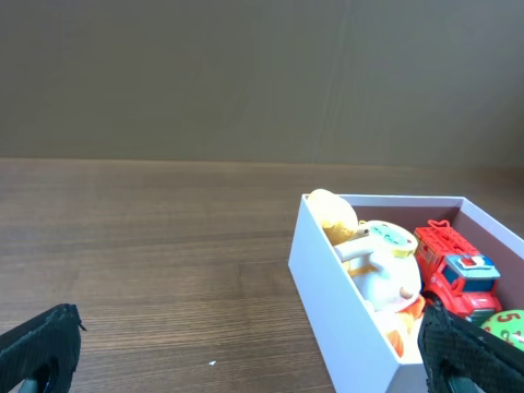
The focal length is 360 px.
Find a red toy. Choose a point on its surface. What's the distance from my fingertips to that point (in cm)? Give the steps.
Where the fingertips would meet: at (249, 322), depth ≈ 9.5 cm
Red toy: at (461, 276), depth ≈ 30.7 cm
Ahead = object depth - fingertip depth = 30.7 - 9.5 = 21.2 cm
Right of the fingertips ≈ 18.3 cm
Down from the fingertips ≈ 3.6 cm
Straight-line distance = √(ahead² + right² + down²) = √(21.2² + 18.3² + 3.6²) = 28.2 cm
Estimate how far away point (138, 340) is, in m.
0.289
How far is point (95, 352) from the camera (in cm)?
27.5
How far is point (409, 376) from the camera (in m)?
0.192
